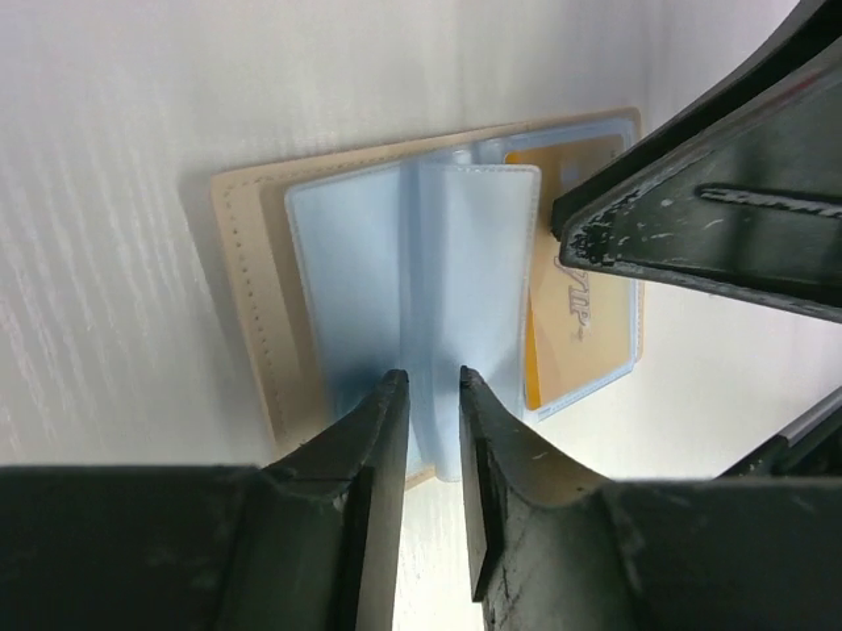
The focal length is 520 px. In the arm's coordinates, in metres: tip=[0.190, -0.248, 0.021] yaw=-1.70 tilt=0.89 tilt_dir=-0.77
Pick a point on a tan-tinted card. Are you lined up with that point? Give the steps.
Tan-tinted card: pixel (580, 309)
Spot straight below the gripper: (424, 379)
Error right in the image ≈ 0.065 m
Error up in the image ≈ 0.014 m
Image right, in the arm's axes = (cos(yaw), sin(yaw)) = (cos(-1.70), sin(-1.70)) = (-0.129, -0.992)
Image up, in the arm's axes = (-sin(yaw), cos(yaw)) = (0.992, -0.129)
Move = error right × image right + error up × image up = 0.065 × (-0.129, -0.992) + 0.014 × (0.992, -0.129) = (0.006, -0.066) m
Target = tip + move = (0.190, -0.248) + (0.006, -0.066) = (0.196, -0.314) m
Distance to move = √(0.006² + (-0.066)²) = 0.066 m
Lined up (within 0.02 m)? 0.066 ≥ 0.02, so no
